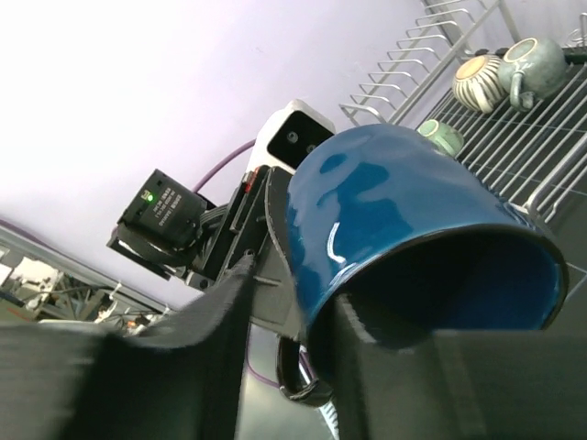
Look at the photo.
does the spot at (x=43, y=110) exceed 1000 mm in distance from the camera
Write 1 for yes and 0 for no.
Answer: 0
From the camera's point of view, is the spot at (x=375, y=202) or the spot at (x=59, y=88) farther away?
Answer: spot at (x=59, y=88)
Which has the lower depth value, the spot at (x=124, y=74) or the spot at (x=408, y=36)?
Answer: spot at (x=124, y=74)
